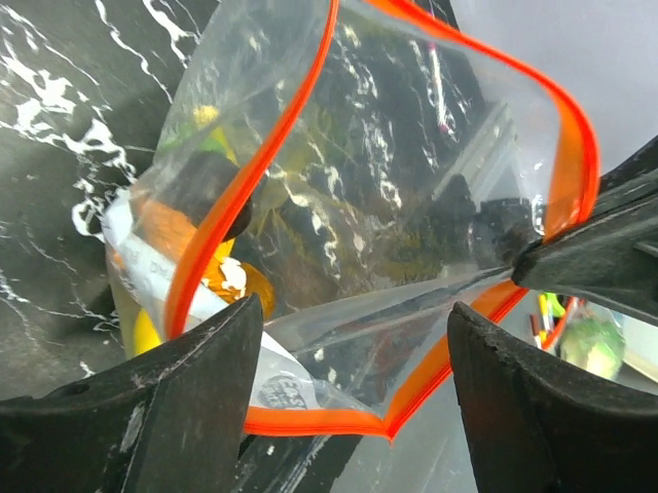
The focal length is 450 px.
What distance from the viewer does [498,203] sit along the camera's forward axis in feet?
0.438

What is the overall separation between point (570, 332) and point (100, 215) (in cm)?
83.4

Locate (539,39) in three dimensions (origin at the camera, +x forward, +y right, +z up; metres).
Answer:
(0.590, 0.289, 0.285)

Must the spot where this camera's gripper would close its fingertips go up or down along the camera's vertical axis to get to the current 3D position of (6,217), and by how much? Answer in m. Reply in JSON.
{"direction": "up", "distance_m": 0.037}

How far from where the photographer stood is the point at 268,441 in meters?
0.392

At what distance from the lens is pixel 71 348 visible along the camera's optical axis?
0.936ft

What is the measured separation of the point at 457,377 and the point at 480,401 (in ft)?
0.085

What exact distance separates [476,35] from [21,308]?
24.98 inches

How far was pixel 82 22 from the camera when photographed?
28.8 cm

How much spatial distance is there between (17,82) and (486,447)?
306mm

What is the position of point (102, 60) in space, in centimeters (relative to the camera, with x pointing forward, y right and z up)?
(29.6, -14.6, 12.1)

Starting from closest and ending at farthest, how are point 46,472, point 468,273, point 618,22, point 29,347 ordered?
point 46,472, point 468,273, point 29,347, point 618,22

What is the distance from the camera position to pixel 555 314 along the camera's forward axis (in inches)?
32.64

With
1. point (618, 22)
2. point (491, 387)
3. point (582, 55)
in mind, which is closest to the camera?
point (491, 387)

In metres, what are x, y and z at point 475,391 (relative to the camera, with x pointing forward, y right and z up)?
(0.107, 0.036, -0.036)

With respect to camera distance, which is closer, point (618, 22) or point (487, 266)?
point (487, 266)

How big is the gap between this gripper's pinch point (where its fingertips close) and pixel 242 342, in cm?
4.0

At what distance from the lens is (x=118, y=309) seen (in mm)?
299

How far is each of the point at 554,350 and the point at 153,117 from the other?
0.799 meters

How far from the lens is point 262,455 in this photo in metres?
0.385

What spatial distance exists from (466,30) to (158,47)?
0.468 meters

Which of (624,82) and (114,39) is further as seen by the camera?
(624,82)

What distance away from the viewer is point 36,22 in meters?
0.272

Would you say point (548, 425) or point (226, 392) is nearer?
point (548, 425)

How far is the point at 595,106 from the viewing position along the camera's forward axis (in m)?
0.604

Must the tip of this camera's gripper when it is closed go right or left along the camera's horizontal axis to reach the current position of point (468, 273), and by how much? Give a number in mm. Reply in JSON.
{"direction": "right", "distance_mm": 40}

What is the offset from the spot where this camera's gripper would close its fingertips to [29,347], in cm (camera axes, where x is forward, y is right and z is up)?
(12.2, -18.4, -4.0)
